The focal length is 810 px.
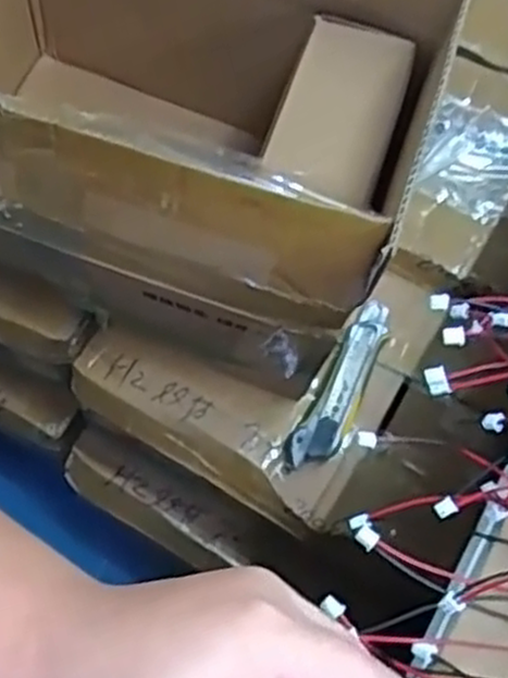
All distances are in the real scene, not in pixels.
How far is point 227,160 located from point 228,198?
2.5 centimetres

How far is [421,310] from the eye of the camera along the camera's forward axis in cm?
71.5

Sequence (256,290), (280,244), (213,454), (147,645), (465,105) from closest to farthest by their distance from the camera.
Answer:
(147,645)
(280,244)
(256,290)
(213,454)
(465,105)

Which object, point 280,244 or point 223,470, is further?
point 223,470

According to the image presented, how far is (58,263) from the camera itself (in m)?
0.556

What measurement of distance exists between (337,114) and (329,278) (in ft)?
0.461

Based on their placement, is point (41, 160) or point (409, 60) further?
point (409, 60)

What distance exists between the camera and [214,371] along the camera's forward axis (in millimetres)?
674

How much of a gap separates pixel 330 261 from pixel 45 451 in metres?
0.505

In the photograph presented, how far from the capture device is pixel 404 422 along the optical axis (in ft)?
2.236

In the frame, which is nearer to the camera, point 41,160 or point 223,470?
point 41,160

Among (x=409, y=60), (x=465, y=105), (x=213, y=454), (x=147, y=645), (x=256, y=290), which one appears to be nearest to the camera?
(x=147, y=645)

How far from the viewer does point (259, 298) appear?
19.73 inches

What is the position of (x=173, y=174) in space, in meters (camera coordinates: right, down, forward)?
(-0.044, -0.090, 0.434)

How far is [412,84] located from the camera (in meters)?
0.565

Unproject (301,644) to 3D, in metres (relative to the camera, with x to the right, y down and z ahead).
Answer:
(0.014, 0.094, 0.260)

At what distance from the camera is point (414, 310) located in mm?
712

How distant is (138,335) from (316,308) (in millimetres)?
224

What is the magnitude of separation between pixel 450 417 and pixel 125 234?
1.068ft

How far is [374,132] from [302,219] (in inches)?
5.89

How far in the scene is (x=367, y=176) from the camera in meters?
0.539

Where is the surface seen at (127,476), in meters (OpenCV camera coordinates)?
(-0.127, 0.135, 0.807)

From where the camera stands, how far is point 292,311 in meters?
0.499
